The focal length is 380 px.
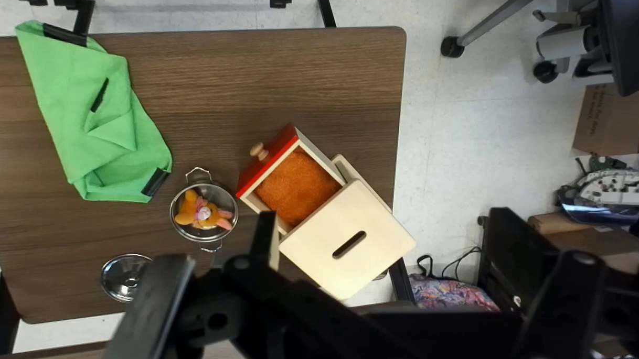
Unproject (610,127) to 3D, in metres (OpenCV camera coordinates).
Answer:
(0.986, -0.178, 1.304)

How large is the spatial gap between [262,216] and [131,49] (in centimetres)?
45.1

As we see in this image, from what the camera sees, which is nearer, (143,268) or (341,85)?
(341,85)

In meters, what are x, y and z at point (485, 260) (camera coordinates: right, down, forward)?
(0.674, 0.330, 1.560)

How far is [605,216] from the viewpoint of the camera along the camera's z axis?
57.22 inches

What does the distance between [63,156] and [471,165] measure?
4.182 feet

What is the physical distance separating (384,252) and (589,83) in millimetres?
765

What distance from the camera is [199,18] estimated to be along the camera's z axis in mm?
1072

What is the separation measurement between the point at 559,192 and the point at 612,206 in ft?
0.571

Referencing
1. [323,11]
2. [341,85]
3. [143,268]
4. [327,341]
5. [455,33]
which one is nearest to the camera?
[327,341]

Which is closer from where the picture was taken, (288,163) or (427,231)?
(288,163)

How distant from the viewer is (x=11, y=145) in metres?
0.517

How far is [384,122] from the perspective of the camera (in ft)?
1.943

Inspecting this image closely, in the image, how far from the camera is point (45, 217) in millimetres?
563

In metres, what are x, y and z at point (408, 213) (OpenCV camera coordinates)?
(0.339, 0.129, 1.457)

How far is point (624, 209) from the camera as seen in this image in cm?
144.6

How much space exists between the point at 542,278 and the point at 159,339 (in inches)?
4.49

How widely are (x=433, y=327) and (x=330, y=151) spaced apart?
20.17 inches

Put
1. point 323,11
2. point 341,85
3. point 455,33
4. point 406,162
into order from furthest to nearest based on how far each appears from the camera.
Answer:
1. point 406,162
2. point 455,33
3. point 323,11
4. point 341,85

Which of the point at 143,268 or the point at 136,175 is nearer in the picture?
the point at 136,175

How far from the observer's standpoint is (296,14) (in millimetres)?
1115

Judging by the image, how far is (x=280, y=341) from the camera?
96 mm

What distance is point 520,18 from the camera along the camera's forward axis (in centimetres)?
123.6
